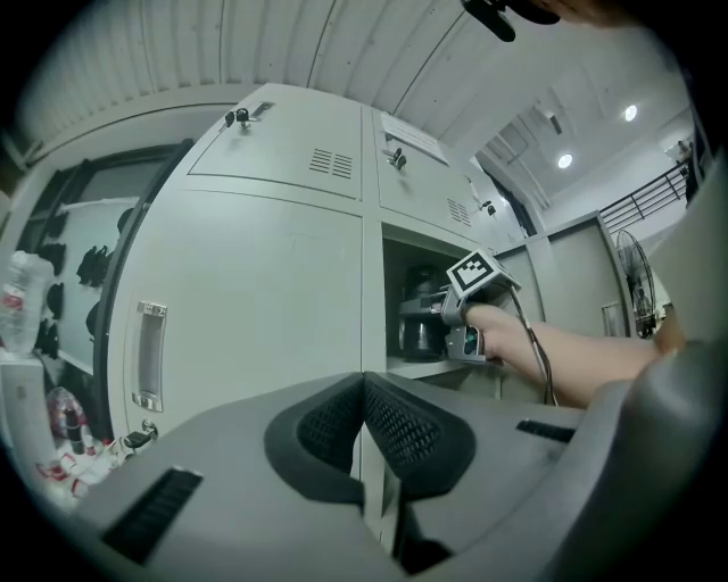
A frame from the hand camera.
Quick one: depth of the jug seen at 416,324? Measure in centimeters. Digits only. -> 30.1
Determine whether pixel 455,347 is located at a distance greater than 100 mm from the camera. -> Yes
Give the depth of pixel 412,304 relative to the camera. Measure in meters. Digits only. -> 0.298
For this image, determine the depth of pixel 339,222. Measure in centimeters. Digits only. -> 21.8
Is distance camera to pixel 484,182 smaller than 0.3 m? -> No
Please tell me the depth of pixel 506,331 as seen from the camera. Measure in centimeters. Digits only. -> 19.5
